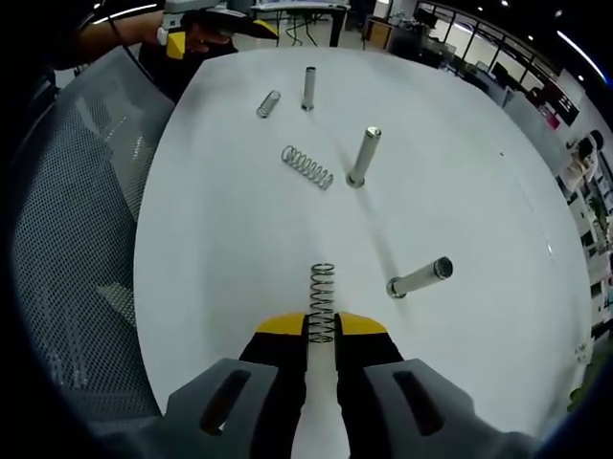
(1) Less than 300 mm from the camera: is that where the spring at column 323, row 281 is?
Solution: yep
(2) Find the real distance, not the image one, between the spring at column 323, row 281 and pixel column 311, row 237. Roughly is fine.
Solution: approx. 34 mm
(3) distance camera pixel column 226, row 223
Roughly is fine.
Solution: approx. 149 mm
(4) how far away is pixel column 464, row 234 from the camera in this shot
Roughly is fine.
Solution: approx. 164 mm
